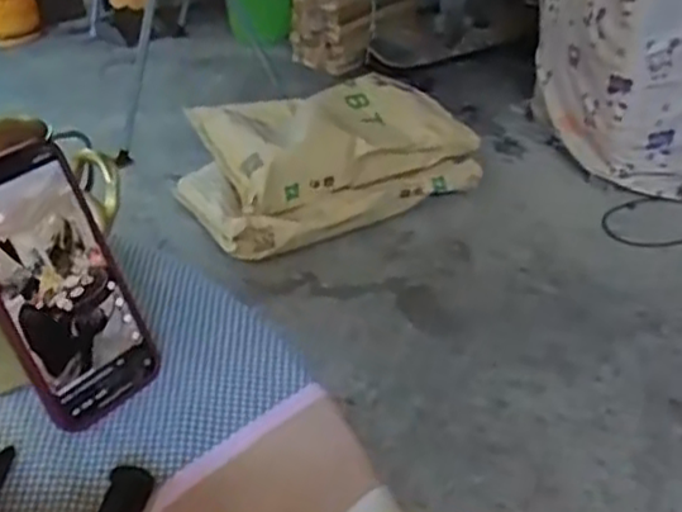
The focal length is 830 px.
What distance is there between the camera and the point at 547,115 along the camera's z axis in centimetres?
254.8

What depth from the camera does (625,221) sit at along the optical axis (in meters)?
2.221

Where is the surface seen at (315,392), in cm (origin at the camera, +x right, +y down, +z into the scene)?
(-1.5, 8.2, 50.0)

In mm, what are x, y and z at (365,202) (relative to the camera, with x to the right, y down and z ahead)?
(64, -144, 2223)

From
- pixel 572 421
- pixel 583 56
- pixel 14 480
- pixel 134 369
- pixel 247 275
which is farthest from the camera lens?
pixel 583 56

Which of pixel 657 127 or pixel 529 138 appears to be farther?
pixel 529 138

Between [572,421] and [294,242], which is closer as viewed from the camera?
[572,421]

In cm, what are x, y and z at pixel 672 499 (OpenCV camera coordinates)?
(56.6, 41.6, 144.3)

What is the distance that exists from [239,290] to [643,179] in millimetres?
1168

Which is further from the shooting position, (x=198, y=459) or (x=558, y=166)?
(x=558, y=166)

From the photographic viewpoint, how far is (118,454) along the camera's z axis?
466mm

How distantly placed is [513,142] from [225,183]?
39.33 inches

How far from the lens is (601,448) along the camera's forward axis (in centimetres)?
153.9

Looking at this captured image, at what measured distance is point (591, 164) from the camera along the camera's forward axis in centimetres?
249.6

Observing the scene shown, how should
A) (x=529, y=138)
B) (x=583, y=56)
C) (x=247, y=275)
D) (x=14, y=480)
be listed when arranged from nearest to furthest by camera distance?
1. (x=14, y=480)
2. (x=247, y=275)
3. (x=583, y=56)
4. (x=529, y=138)

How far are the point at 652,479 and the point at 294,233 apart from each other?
1.068 m

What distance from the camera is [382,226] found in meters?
2.277

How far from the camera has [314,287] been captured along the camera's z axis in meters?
2.114

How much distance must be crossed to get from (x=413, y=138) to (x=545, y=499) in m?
1.219

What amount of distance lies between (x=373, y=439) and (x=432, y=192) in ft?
2.940

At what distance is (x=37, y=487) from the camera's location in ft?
1.454

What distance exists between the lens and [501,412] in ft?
5.431

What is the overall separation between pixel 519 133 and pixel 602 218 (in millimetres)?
614
